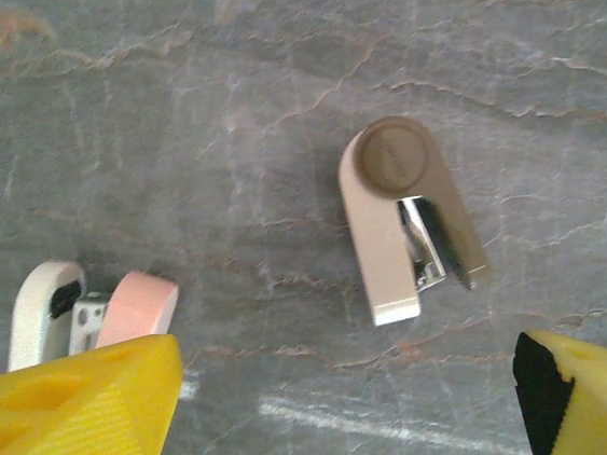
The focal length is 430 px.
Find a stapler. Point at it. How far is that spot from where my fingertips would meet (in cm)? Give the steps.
Where the fingertips would meet: pixel (345, 354), depth ≈ 9.4 cm
Stapler: pixel (408, 218), depth ≈ 13.6 cm
Ahead = object depth - fingertip depth = 13.6 - 9.4 = 4.2 cm
Right of the fingertips ≈ 2.1 cm
Down from the fingertips ≈ -2.8 cm
Total distance = √(ahead² + right² + down²) = √(4.2² + 2.1² + (-2.8)²) = 5.5 cm
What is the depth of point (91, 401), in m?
0.065
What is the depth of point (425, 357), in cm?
16.1
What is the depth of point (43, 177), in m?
0.148
